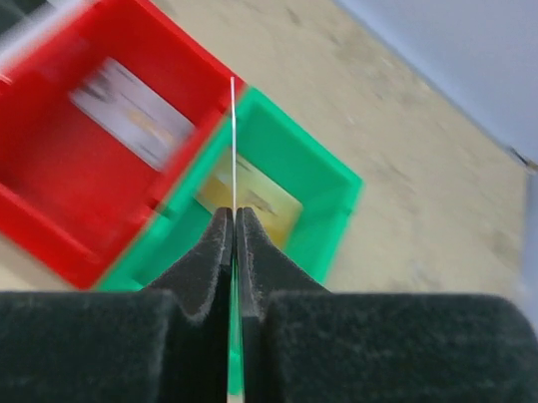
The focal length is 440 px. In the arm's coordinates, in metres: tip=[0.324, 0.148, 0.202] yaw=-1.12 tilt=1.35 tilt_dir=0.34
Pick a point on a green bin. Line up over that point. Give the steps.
Green bin: at (326, 176)
Where the gripper would land: (115, 292)
Gap right in the image ≈ 0.144 m
Gap up in the image ≈ 0.091 m
Image right, in the arm's axes = (cos(yaw), sin(yaw)) = (cos(-1.12), sin(-1.12)) = (0.436, -0.900)
Image up, in the arm's axes = (-sin(yaw), cos(yaw)) = (0.900, 0.436)
Move = gap right * image right + gap up * image up = 0.144 * (0.436, -0.900) + 0.091 * (0.900, 0.436) = (0.145, -0.090) m
Target = tip + move = (0.324, 0.148) + (0.145, -0.090) = (0.469, 0.058) m
Length of the move = sqrt(0.145^2 + (-0.090)^2) = 0.171 m
Lined up to begin with (within 0.02 m)? 0.171 >= 0.02, so no
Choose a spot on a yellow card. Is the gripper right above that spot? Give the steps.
Yellow card: at (265, 196)
Where the gripper would land: (115, 292)
Gap right in the image ≈ 0.117 m
Gap up in the image ≈ 0.087 m
Image right, in the arm's axes = (cos(yaw), sin(yaw)) = (cos(-1.12), sin(-1.12)) = (0.436, -0.900)
Image up, in the arm's axes = (-sin(yaw), cos(yaw)) = (0.900, 0.436)
Move = gap right * image right + gap up * image up = 0.117 * (0.436, -0.900) + 0.087 * (0.900, 0.436) = (0.129, -0.067) m
Target = tip + move = (0.324, 0.148) + (0.129, -0.067) = (0.453, 0.081) m
Length of the move = sqrt(0.129^2 + (-0.067)^2) = 0.145 m
Lined up (within 0.02 m)? 0.145 >= 0.02, so no
